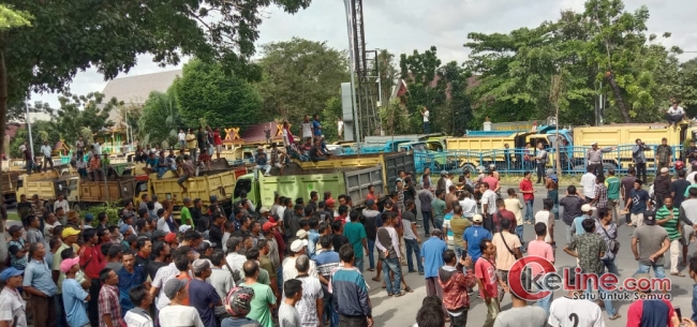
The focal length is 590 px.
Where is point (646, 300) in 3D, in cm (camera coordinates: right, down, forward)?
(255, 118, 502)

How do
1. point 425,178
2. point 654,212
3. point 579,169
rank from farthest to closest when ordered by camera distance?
point 579,169
point 425,178
point 654,212

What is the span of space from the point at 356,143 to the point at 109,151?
2769cm

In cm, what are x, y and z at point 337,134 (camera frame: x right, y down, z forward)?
(-93, -239, 4844)

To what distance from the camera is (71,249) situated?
7.54 m

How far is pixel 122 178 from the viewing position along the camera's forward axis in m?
18.4

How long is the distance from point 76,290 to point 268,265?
7.42 feet

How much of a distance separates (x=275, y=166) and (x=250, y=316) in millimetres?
10116

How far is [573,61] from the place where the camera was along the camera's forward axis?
3722cm

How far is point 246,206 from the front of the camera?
1309 centimetres

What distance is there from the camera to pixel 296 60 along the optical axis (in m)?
53.4

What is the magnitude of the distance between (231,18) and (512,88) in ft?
77.8

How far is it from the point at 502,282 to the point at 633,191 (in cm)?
576

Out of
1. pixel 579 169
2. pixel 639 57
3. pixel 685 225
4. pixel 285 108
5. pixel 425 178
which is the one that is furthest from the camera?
pixel 285 108

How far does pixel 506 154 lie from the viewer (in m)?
22.6

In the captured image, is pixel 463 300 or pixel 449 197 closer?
pixel 463 300

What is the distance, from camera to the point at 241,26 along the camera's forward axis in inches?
656

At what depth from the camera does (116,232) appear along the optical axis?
9.17 meters

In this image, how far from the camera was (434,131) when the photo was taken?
41031mm

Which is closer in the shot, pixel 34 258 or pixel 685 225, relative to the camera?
pixel 34 258

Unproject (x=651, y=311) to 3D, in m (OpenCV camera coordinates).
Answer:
(2.56, 1.25, 4.96)

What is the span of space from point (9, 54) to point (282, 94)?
131 ft

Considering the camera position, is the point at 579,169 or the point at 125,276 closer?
the point at 125,276
